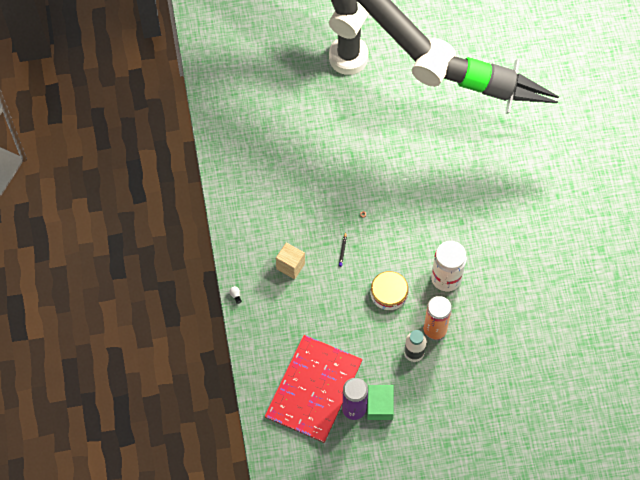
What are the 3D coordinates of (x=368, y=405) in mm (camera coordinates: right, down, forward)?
(105, 359, 3246)

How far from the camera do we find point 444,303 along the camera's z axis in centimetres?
324.3

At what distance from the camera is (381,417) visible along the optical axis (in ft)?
10.68

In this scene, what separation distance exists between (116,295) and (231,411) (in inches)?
19.43

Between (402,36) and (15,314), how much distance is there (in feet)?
5.41

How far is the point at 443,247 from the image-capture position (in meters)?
3.30

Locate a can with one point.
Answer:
(354, 398)

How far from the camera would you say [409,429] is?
10.707 ft

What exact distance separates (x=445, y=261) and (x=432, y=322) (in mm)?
138

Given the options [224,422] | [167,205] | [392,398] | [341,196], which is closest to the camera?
[392,398]

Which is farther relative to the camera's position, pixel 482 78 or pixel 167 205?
pixel 167 205

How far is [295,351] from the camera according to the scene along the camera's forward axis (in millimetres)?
3339

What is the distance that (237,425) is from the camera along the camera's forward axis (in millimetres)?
4200

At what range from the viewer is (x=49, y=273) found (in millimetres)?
4395

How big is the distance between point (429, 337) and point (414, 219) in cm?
29.7

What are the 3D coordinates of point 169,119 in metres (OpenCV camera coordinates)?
(-0.464, -0.371, 4.610)

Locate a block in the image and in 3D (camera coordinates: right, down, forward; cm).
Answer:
(380, 402), at (13.1, 35.3, 324.8)

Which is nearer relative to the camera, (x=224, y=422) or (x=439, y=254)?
(x=439, y=254)

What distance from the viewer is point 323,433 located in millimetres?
3247
